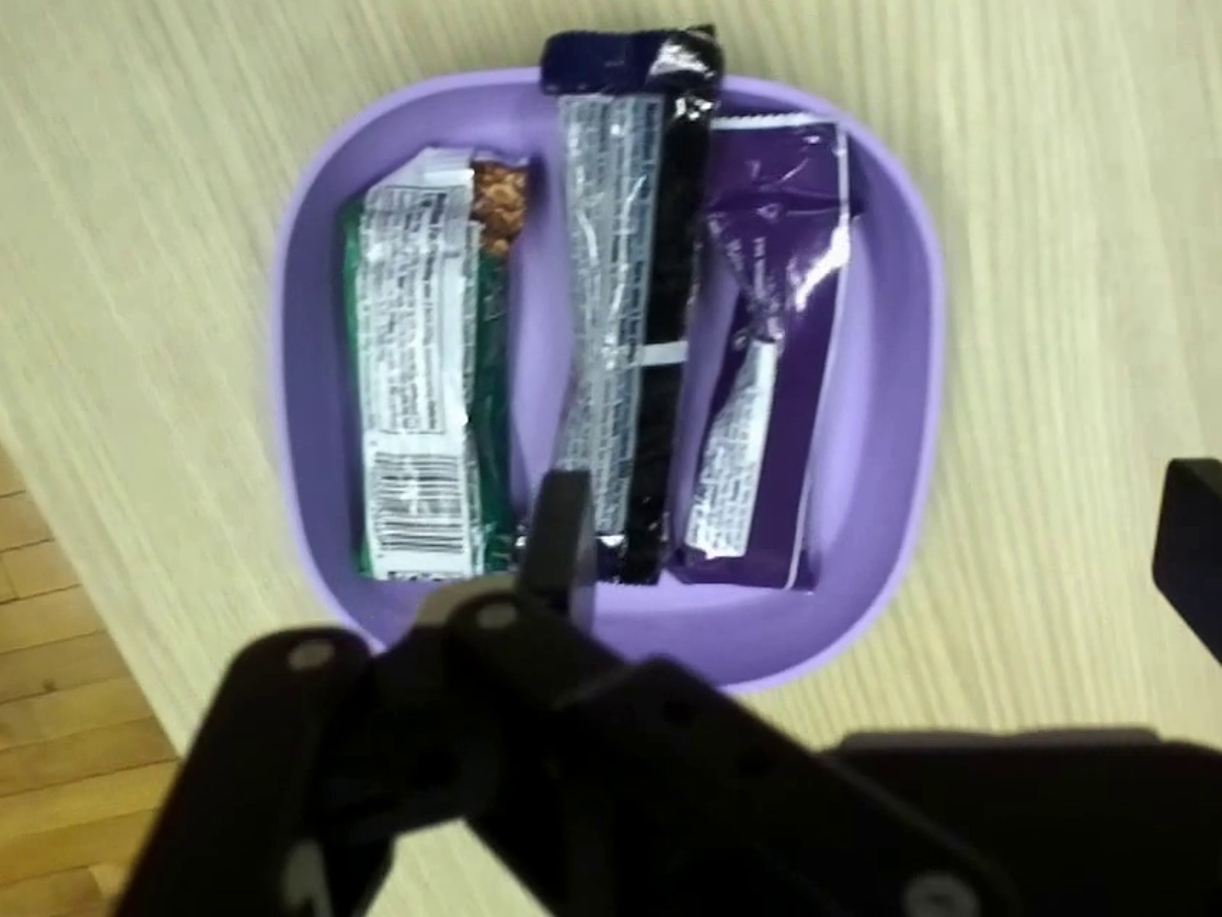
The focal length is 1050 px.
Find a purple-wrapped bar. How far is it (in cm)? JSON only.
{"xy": [775, 242], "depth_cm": 27.2}
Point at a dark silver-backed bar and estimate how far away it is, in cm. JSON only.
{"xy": [610, 242], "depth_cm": 26.9}
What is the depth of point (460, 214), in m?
0.28
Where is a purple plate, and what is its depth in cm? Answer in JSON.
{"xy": [726, 637], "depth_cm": 33.6}
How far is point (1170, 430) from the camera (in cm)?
33.0
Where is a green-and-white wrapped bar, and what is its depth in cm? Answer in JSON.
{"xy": [413, 358], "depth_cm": 28.8}
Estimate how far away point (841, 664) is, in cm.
35.5
